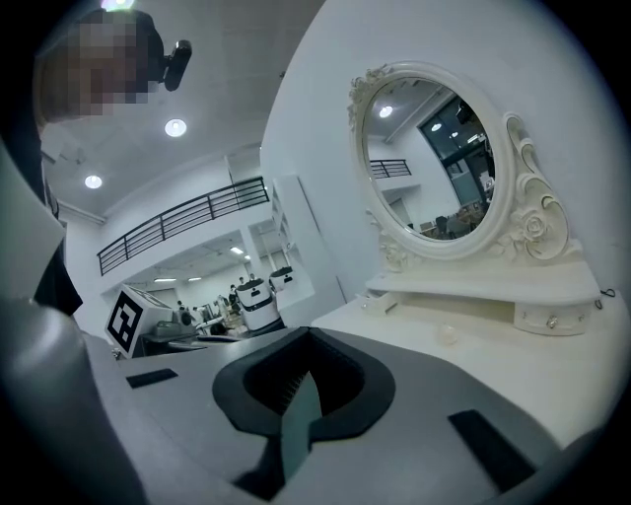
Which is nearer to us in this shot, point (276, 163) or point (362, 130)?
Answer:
point (362, 130)
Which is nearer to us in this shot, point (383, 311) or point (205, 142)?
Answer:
point (383, 311)
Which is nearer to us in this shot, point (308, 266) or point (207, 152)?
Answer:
point (308, 266)
